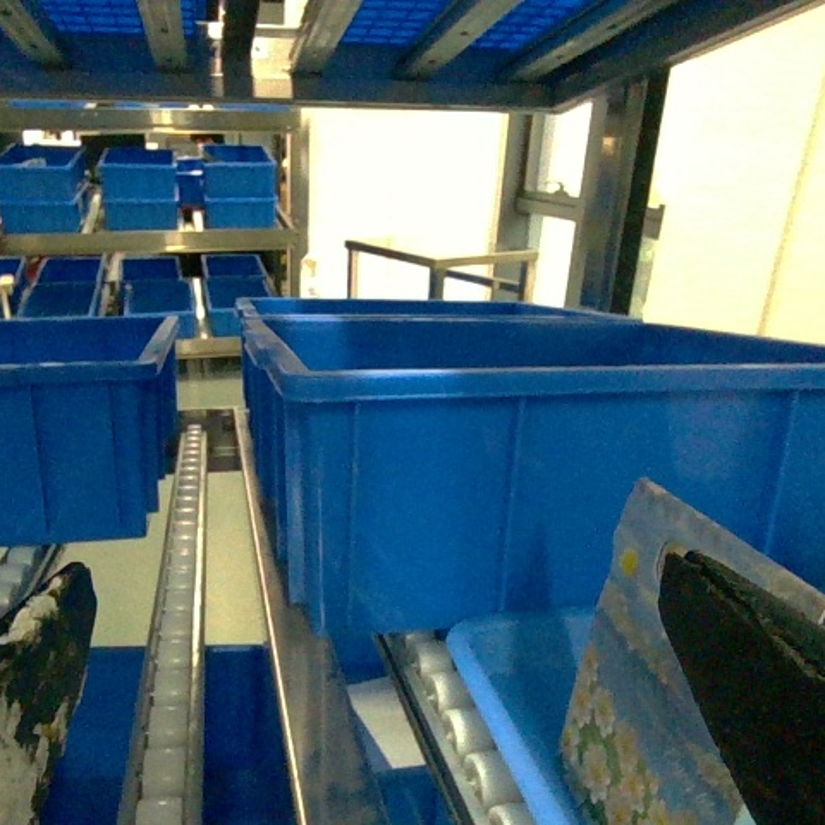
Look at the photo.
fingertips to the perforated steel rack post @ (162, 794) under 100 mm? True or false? False.
